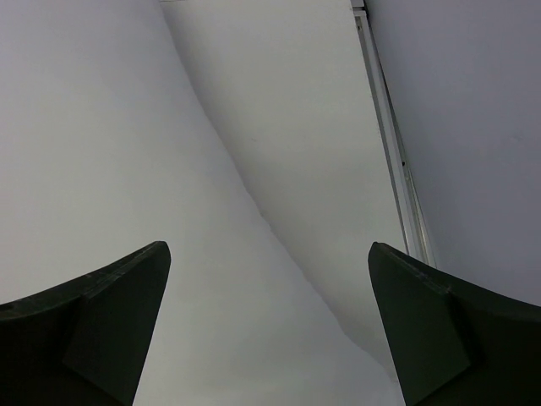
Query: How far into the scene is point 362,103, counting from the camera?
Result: 47.8 cm
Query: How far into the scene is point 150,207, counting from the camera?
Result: 42.4 cm
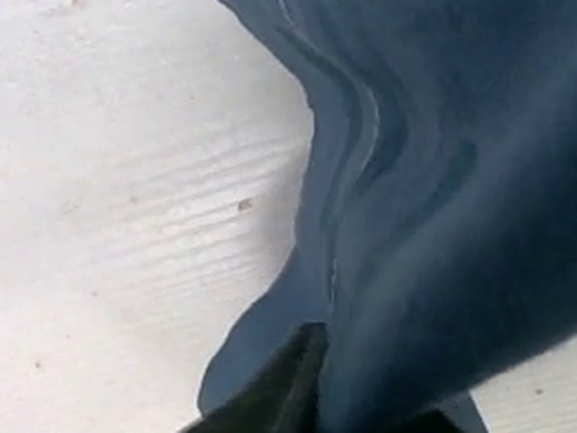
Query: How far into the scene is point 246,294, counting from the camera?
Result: 22.3 cm
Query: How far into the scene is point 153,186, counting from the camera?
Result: 21.4 cm
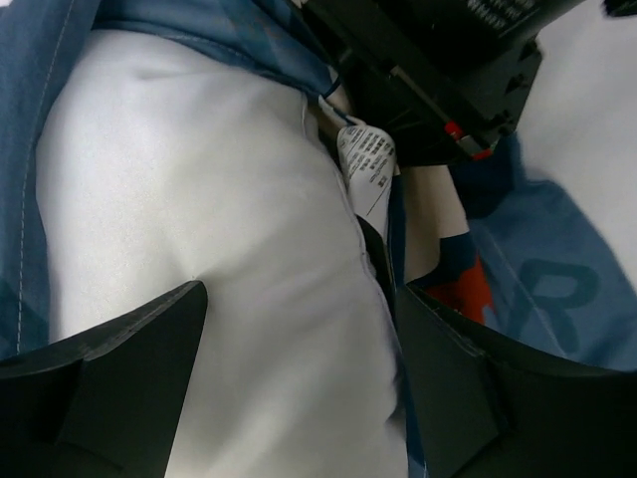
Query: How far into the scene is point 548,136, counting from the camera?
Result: 21.4 cm
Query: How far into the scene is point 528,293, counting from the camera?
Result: 23.1 cm
